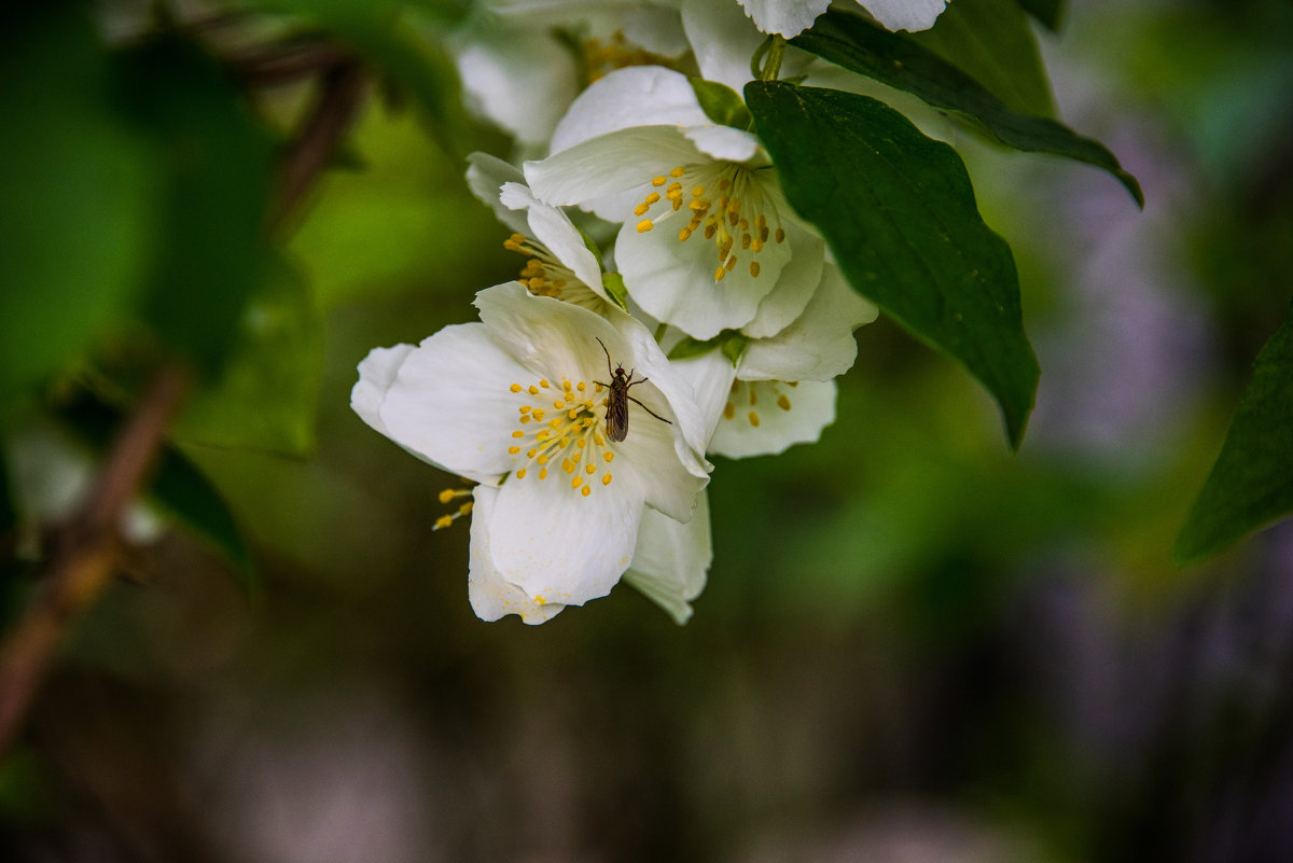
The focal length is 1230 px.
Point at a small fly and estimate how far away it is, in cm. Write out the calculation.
Position in the image: (621, 400)
Edge pixels: (599, 338), (627, 435)
Size in the image = sqrt((627 - 599)^2 + (435 - 338)^2) = 101 px
Physical size ≈ 1.2 cm
Depth = focal length * physical size / size in the image = 1230 * 1.2 / 101 = 14.6 cm
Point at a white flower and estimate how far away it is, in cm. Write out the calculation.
Position in the image: (537, 434)
Edge pixels: (439, 333), (635, 543)
Size in the image = sqrt((635 - 439)^2 + (543 - 333)^2) = 287 px
Physical size ≈ 3.4 cm
Depth = focal length * physical size / size in the image = 1230 * 3.4 / 287 = 14.6 cm
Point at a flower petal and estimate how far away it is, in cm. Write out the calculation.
Position in the image: (610, 169)
Edge pixels: (534, 192), (694, 144)
Size in the image = sqrt((694 - 534)^2 + (192 - 144)^2) = 167 px
Physical size ≈ 1.9 cm
Depth = focal length * physical size / size in the image = 1230 * 1.9 / 167 = 14.0 cm
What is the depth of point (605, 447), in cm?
14.9
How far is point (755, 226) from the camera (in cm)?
14.6
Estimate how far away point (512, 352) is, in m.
0.15
